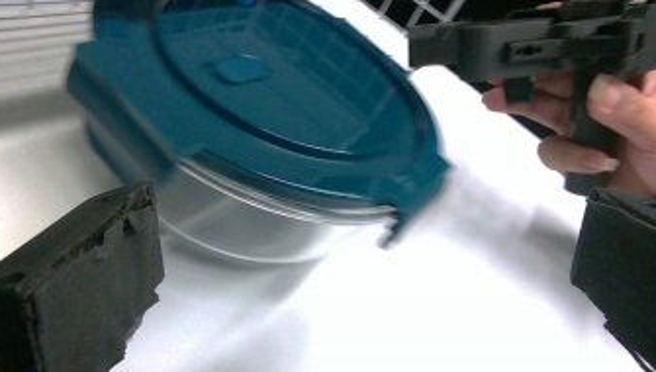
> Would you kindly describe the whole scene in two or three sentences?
The view is a close-up of a bright white surface with a clear, teal-lidded container towards the upper left. Dark, worn-looking gripper jaws appear at the lower left and right edges. At the upper right, a person's hand grips a black device, and some pale grid-like lines are visible in the background.
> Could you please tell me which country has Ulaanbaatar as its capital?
Mongolia
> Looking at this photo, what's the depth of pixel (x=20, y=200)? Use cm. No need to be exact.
16 cm
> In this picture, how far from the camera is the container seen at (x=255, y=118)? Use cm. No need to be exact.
15 cm
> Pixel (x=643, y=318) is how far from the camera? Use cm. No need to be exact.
8 cm
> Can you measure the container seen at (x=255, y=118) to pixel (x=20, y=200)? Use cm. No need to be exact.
9 cm
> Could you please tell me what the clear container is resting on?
The clear container is on a white surface.
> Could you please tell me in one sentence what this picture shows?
A clear container with a teal lid sits tilted on a white surface, with dark gripper jaws at the edges and a hand holding a black device.
